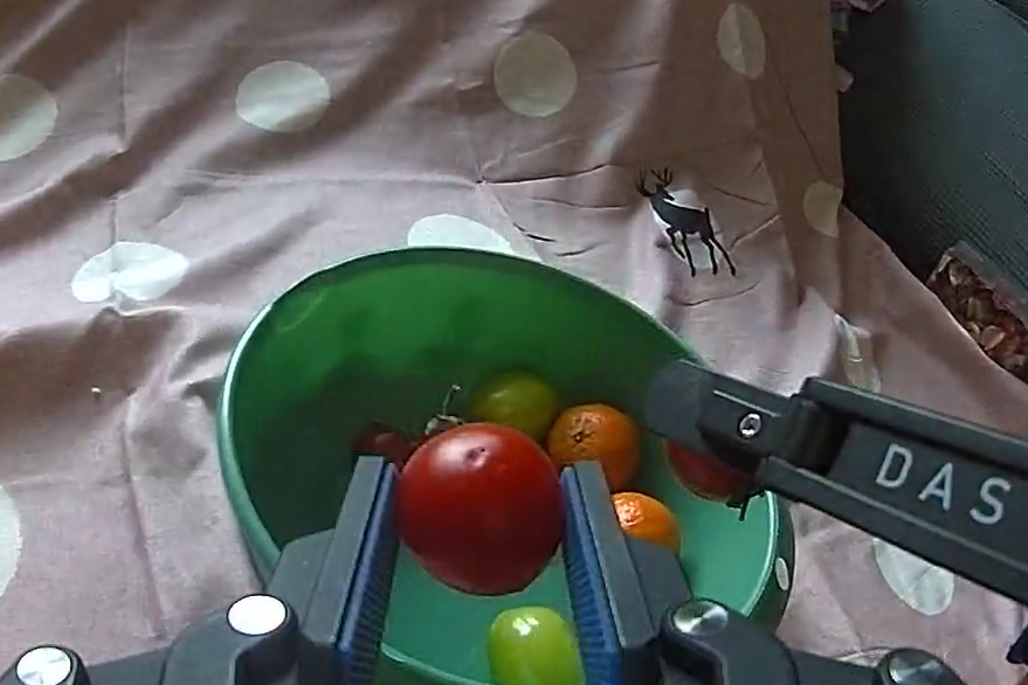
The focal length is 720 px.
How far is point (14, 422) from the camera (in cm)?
25.7
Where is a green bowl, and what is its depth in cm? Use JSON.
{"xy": [365, 341], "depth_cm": 31.4}
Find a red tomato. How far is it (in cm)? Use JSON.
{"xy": [482, 499], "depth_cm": 11.0}
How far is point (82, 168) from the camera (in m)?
0.381
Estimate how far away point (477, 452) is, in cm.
11.4
